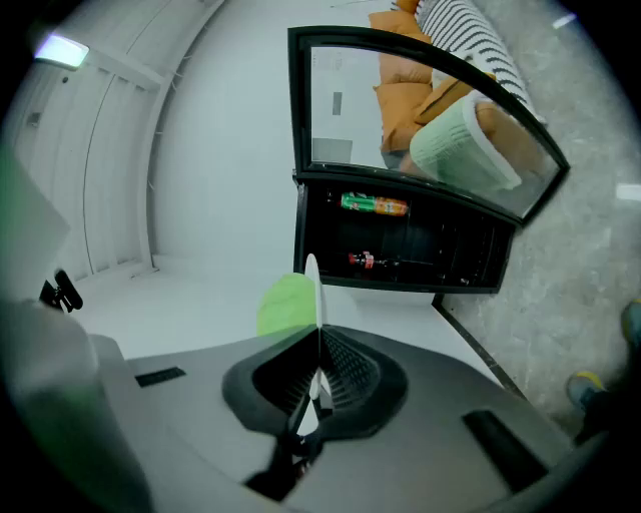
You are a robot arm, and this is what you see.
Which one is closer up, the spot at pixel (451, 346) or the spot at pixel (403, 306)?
spot at pixel (451, 346)

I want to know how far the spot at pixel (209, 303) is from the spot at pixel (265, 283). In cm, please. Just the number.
38.6

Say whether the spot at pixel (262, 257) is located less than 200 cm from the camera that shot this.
yes

